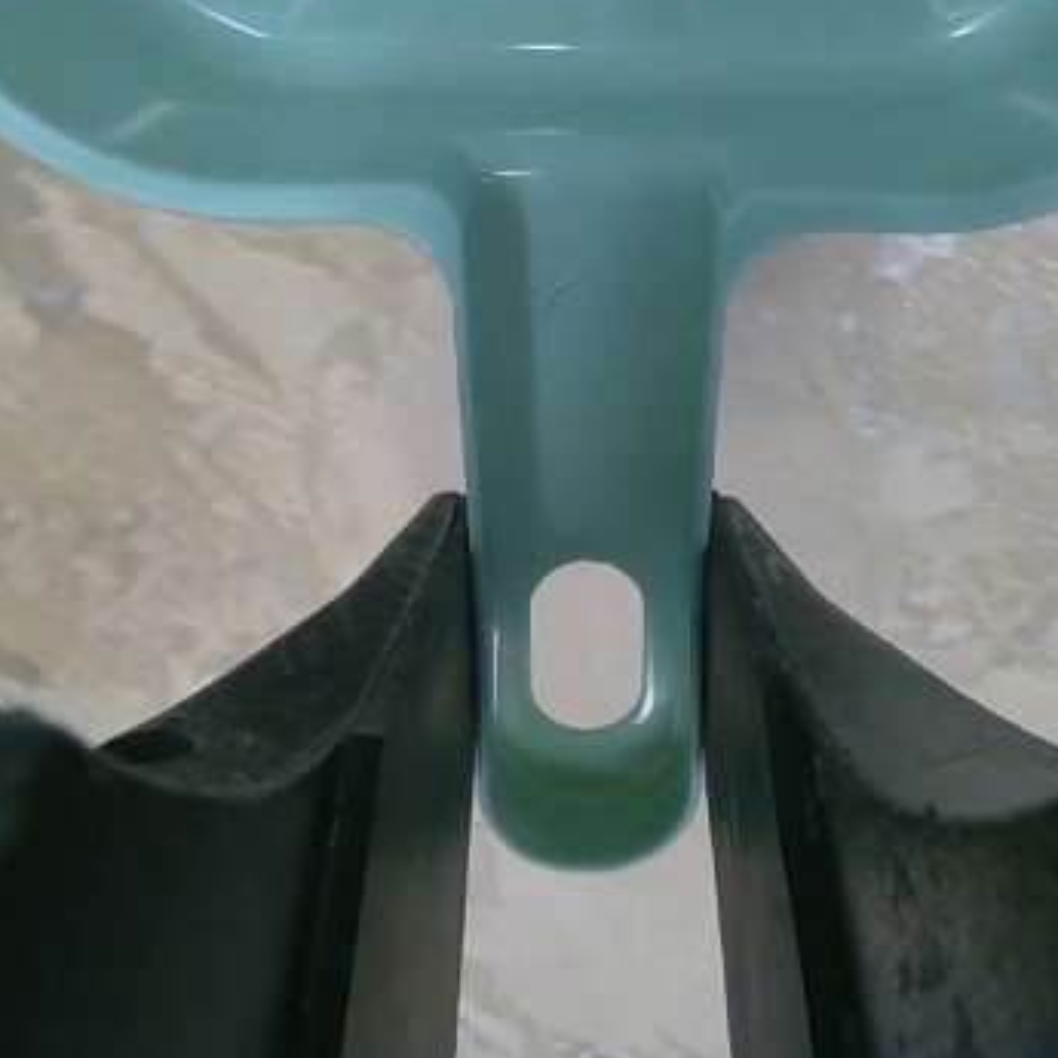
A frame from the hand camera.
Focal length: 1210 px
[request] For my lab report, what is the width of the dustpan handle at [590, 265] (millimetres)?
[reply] 24 mm
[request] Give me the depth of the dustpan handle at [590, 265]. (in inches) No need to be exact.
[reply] 5 in
